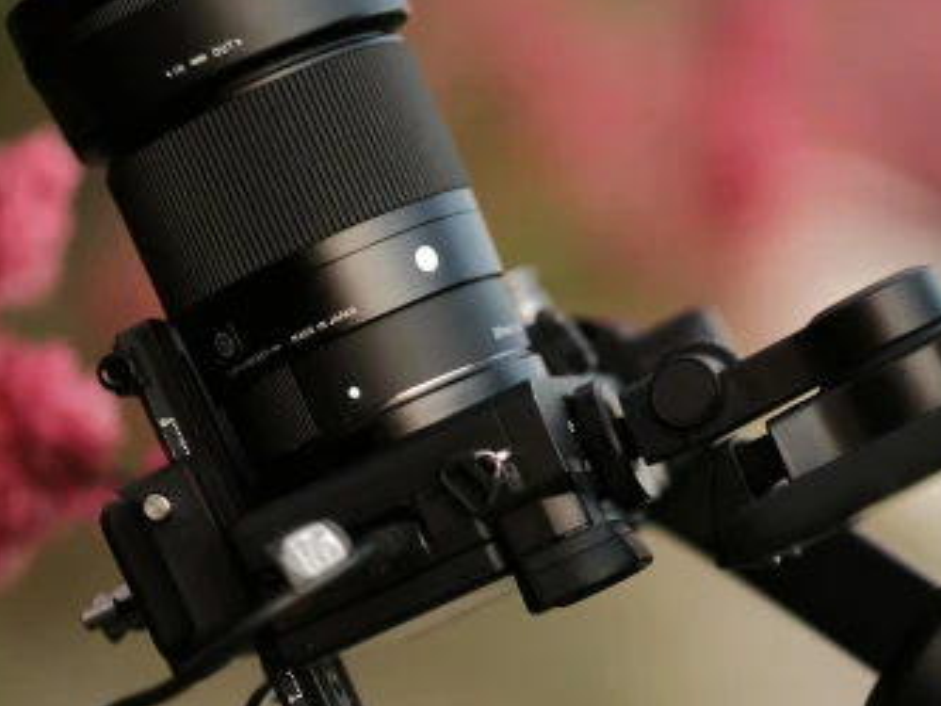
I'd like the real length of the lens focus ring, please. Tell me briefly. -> Somewhere around 6.4 cm.
